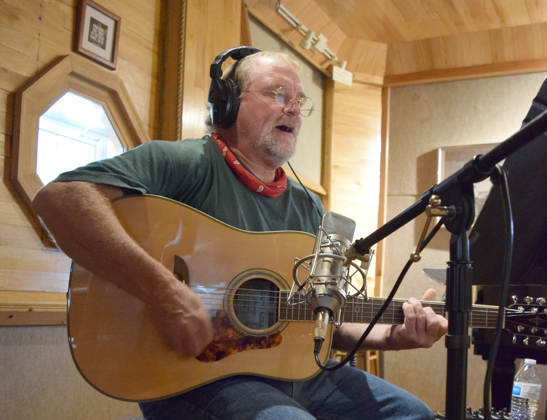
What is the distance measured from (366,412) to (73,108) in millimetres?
1678

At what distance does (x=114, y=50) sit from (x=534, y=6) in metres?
3.12

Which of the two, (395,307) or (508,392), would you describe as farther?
(508,392)

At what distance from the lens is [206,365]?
4.05ft

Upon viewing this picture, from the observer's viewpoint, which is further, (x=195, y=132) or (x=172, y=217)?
(x=195, y=132)

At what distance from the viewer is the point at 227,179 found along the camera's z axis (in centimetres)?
154

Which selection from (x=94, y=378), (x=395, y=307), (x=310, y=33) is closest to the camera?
(x=94, y=378)

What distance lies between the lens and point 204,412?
45.7 inches

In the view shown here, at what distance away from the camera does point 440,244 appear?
3848mm

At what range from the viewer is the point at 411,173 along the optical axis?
160 inches

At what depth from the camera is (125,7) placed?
223 centimetres

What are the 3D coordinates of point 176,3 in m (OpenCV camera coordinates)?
(-0.50, -1.06, 2.42)

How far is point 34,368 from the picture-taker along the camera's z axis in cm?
175

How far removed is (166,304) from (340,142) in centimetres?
296

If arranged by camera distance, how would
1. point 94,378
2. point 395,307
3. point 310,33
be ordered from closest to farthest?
point 94,378
point 395,307
point 310,33

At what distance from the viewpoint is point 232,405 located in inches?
44.6

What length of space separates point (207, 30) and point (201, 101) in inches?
16.3

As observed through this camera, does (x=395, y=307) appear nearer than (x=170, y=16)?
Yes

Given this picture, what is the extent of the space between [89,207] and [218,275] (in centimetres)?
39

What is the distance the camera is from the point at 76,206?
3.84 ft

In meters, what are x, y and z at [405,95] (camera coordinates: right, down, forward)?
(1.18, -1.03, 4.18)

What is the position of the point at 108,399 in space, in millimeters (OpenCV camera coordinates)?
(-716, 825, 2033)

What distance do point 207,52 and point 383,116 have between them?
211cm
